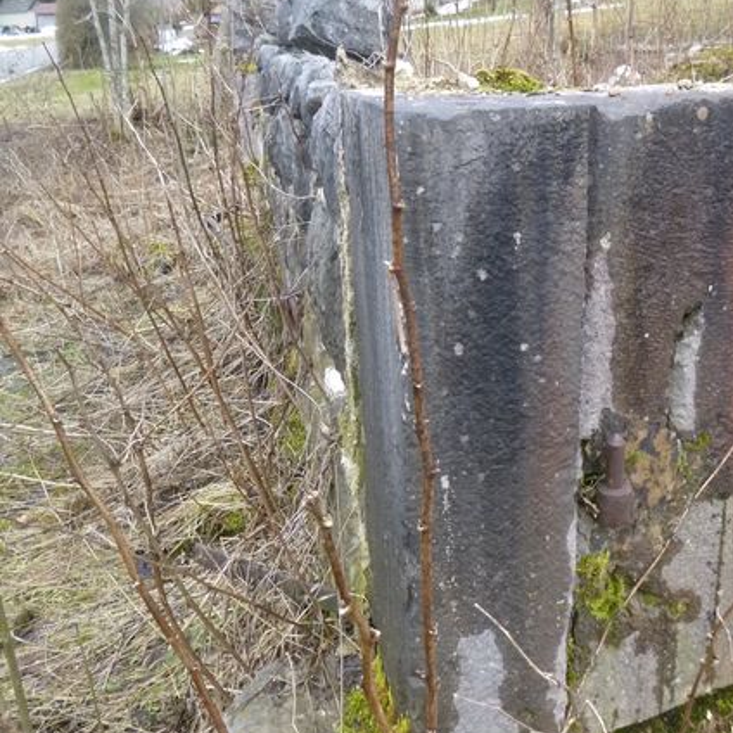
Is the rusty metal bolt's width under 0.1ft?
no
depth from camera for the weathered concrete block @ <566, 367>
I need it in feet.
That's 4.0ft.
Figure out the length of the rusty metal bolt. I need it in feet.
0.4ft or so.
What's the distance between the rusty metal bolt @ <616, 488> and the weathered concrete block @ <566, 367>? I need it in feet.
roughly 0.7ft
